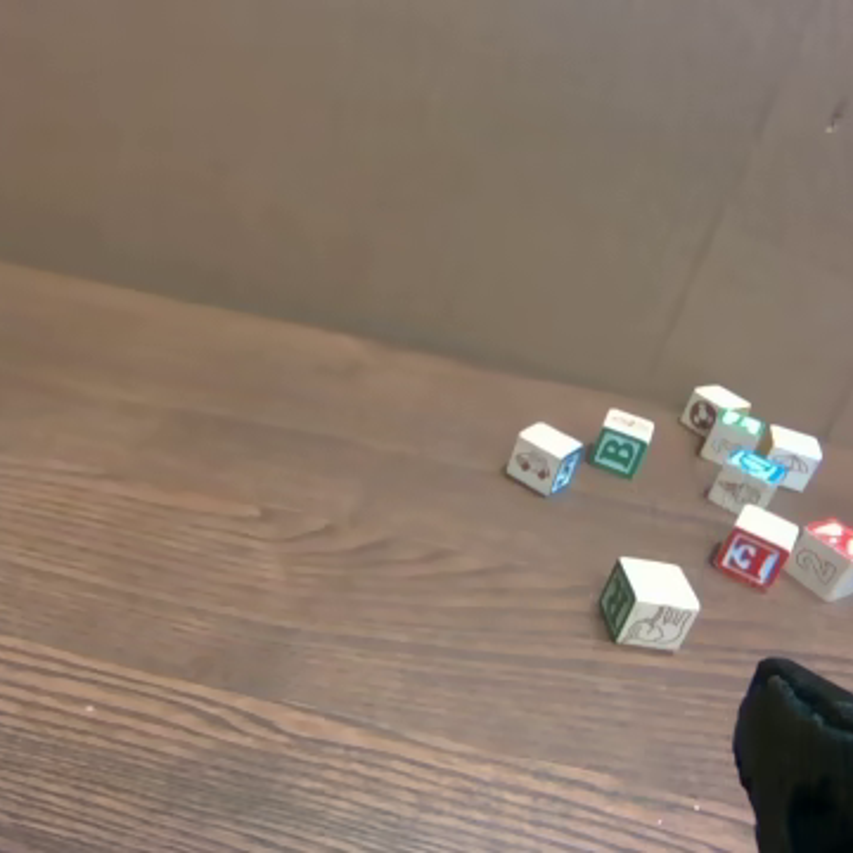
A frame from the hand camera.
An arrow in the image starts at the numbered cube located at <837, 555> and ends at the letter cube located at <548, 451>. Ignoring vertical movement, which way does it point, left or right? Left.
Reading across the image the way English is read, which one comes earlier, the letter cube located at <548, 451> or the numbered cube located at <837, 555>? The letter cube.
